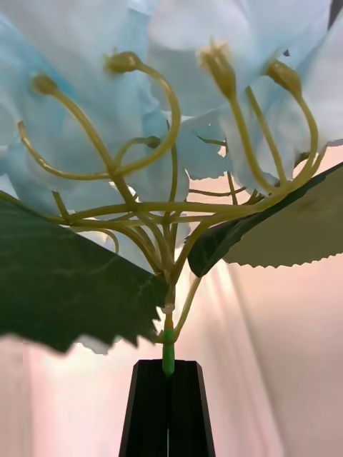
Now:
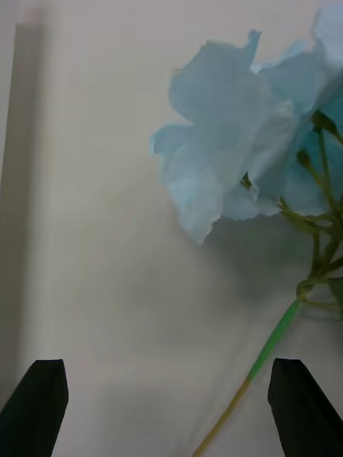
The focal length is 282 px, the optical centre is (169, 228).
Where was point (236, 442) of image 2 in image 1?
out of view
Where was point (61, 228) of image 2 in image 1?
[267, 343]
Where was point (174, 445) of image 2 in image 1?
out of view
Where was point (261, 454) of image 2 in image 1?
out of view
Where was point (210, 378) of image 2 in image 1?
out of view
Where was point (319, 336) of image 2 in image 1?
out of view
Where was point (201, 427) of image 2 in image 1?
out of view
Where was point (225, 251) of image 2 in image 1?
out of view
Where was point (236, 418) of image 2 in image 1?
out of view
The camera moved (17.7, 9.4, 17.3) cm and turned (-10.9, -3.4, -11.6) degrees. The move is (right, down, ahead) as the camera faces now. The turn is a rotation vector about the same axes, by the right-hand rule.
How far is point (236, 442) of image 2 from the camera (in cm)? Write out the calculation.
Match in image 1: out of view, so can't triangulate
Depth ~ 14.1 cm
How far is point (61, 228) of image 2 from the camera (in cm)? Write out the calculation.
Match in image 1: (267, 343)
Lens distortion: small
Without the rotation = (267, 343) rotated by (10.9, 3.4, 11.6) degrees = (260, 304)
Disparity in x = 260 - 61 = 199 px
Pixels from centre = 260 - 169 = 91 px
Depth = (focal length * move right - pixels from centre * move ahead) / disparity = (282 * 17.7 - 91 * 17.3) / 199 = (4991.4 - 1574.3) / 199 = 3417.1 / 199 = 17.2 cm
